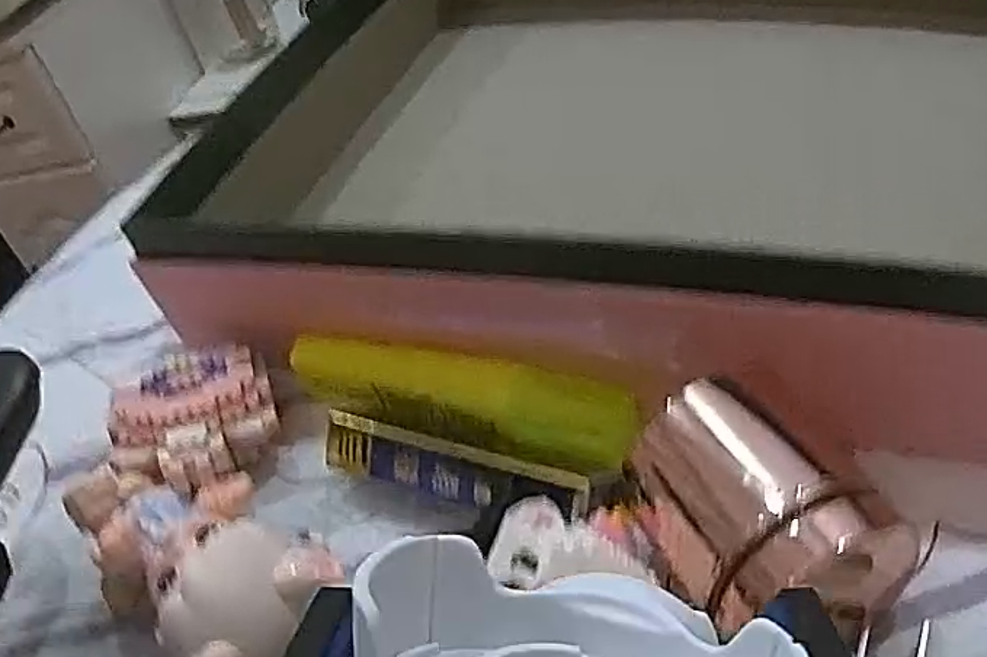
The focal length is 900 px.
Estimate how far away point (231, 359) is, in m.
0.26
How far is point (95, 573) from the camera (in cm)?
23.8
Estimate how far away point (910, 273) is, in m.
0.17
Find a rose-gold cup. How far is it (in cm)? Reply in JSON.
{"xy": [750, 521], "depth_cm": 16.7}
